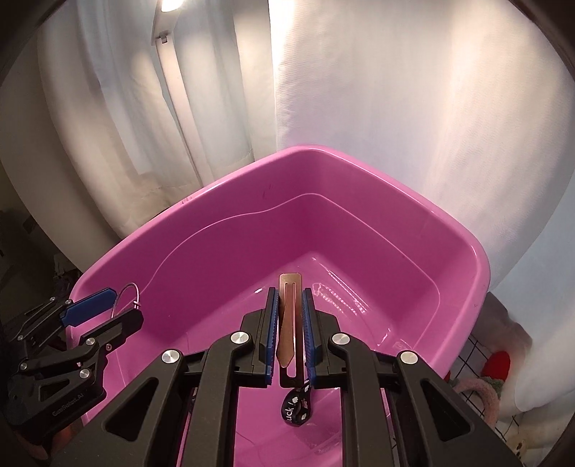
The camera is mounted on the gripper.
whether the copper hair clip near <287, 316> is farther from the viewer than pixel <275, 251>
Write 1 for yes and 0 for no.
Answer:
0
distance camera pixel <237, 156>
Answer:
Around 46.7 centimetres.
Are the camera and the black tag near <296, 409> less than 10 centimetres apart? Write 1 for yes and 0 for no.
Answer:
0
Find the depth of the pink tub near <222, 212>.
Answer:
Around 23.2 centimetres.
